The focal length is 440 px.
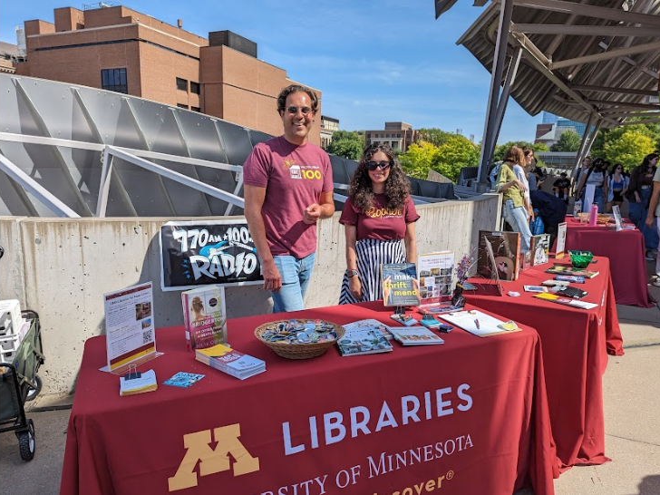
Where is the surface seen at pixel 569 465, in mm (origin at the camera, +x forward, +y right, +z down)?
(2734, 1499, 1363)

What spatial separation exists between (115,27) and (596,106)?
44627mm

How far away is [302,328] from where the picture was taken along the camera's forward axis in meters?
2.17

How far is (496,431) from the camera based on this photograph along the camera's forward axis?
2.32 meters

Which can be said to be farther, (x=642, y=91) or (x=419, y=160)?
(x=419, y=160)

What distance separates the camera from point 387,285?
104 inches

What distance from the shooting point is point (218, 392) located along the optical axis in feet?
5.54

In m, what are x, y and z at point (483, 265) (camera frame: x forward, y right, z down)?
(3.32, 1.17, 0.13)

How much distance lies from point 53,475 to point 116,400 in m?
1.59

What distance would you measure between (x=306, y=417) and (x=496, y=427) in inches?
43.4

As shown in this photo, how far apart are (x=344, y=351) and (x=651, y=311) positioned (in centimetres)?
570

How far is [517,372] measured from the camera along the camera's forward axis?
2.36 metres

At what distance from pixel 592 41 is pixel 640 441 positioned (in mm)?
24447

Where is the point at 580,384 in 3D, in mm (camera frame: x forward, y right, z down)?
(2691, 1543, 845)

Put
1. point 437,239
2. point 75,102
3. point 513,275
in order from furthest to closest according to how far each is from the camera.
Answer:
1. point 75,102
2. point 437,239
3. point 513,275

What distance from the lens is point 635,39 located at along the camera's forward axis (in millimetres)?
22986

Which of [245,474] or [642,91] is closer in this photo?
[245,474]

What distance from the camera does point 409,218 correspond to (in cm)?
325

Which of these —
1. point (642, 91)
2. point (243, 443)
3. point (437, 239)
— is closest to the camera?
point (243, 443)

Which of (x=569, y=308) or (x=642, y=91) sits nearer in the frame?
(x=569, y=308)

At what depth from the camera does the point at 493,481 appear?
2344mm

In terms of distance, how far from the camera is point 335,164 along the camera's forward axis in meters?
11.9

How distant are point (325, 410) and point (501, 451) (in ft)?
3.66
